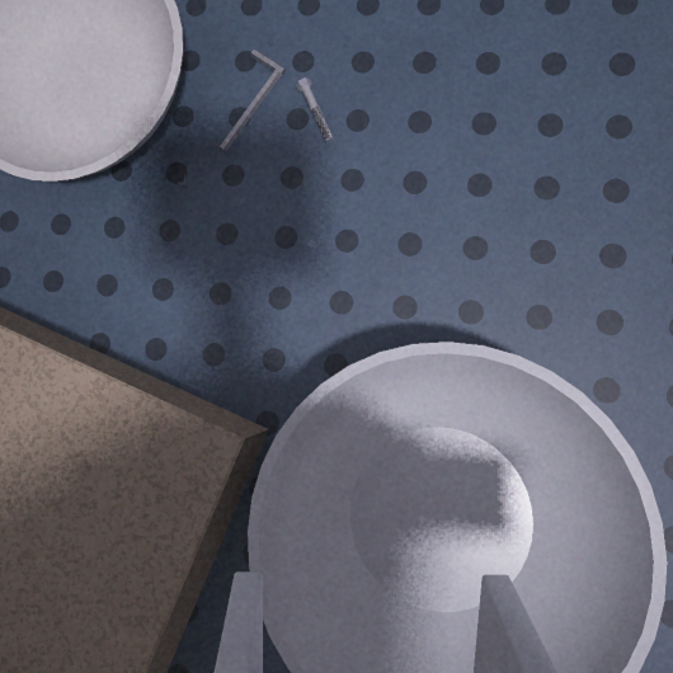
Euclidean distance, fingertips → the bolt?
Approximately 0.161 m
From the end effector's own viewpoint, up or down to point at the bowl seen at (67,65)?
Up
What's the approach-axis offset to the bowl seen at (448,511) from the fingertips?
Approximately 0.079 m
